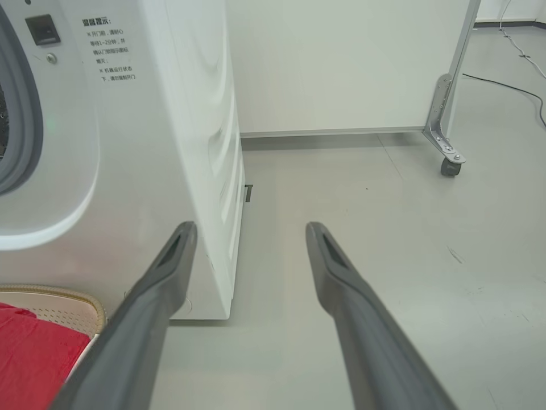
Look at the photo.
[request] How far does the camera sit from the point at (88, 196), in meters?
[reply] 0.245
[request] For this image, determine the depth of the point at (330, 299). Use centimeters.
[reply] 8.3
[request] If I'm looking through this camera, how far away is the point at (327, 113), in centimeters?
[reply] 77.0
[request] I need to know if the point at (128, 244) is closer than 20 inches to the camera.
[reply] Yes
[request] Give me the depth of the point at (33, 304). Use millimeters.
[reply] 332
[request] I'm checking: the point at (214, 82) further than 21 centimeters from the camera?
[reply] Yes
